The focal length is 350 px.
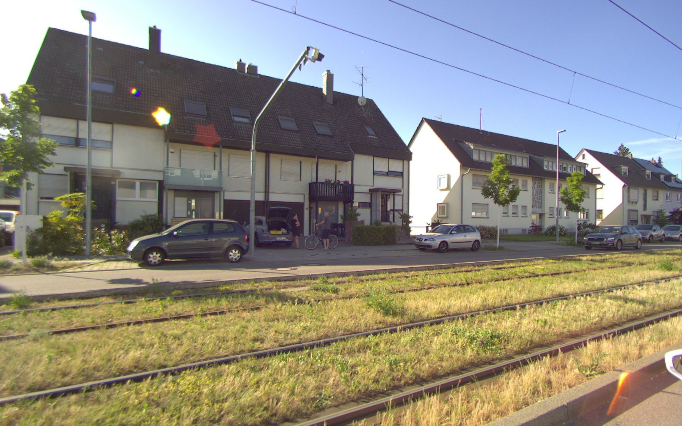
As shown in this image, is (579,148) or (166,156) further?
(579,148)

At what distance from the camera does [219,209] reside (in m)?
21.2

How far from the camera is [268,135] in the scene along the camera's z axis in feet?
72.7

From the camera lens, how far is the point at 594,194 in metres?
49.1

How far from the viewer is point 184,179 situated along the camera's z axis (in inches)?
760

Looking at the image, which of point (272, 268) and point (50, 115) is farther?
point (50, 115)

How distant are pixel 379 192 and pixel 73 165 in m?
19.2

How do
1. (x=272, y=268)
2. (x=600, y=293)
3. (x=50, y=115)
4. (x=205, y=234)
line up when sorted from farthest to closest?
1. (x=50, y=115)
2. (x=205, y=234)
3. (x=272, y=268)
4. (x=600, y=293)

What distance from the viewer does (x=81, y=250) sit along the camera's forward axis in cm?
1321

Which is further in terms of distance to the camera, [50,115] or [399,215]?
[399,215]

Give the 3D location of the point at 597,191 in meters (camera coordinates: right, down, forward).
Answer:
(35.51, -3.23, 48.87)

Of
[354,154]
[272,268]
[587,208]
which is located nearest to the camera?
[272,268]

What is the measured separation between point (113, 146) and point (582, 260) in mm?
22162

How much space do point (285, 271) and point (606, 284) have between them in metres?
7.55

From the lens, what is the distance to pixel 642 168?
51.8 m

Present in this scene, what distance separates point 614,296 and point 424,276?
3.71 metres

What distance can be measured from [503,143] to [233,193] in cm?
3127

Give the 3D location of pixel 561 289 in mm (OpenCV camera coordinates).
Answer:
(4597, 1503, 7366)

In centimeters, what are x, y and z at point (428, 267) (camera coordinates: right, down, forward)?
(254, 147, 1042)

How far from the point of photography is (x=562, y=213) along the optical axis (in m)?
40.7

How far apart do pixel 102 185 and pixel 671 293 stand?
74.2 ft

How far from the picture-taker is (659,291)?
7006 millimetres

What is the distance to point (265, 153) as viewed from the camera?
22.9 m
